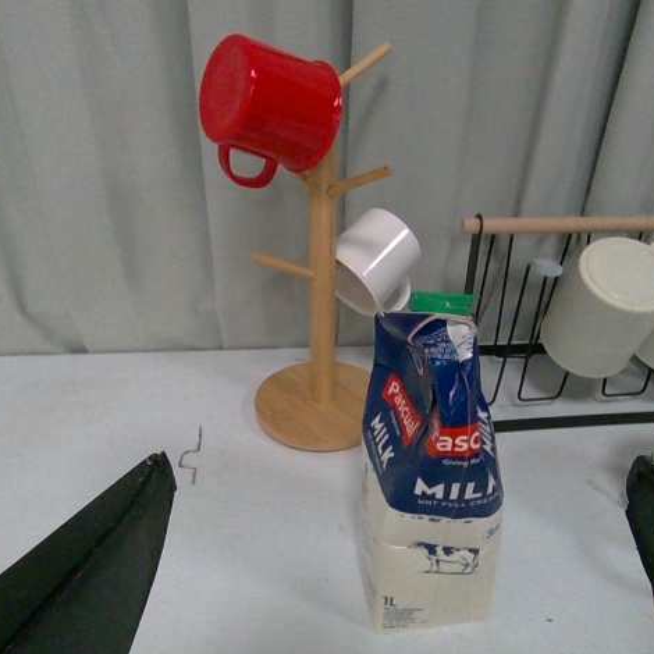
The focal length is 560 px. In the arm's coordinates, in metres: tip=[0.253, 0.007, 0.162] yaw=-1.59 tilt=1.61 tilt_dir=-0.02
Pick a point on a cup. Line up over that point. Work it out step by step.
Cup: pixel (270, 103)
Going straight down, the gripper lands: below the image
Offset right in the image ≈ -0.051 m
Offset up in the image ≈ 0.285 m
Image right, in the arm's axes = (cos(yaw), sin(yaw)) = (cos(-1.59), sin(-1.59)) = (-0.019, -1.000)
Image up, in the arm's axes = (-sin(yaw), cos(yaw)) = (1.000, -0.019)
Move = offset right × image right + offset up × image up = -0.051 × (-0.019, -1.000) + 0.285 × (1.000, -0.019) = (0.286, 0.046) m
Goal = tip + move = (0.253, 0.007) + (0.286, 0.046) = (0.539, 0.053) m
Distance to move = √(0.286² + 0.046²) = 0.290 m
Lined up before the move (within 0.02 m)? 0.290 ≥ 0.02, so no
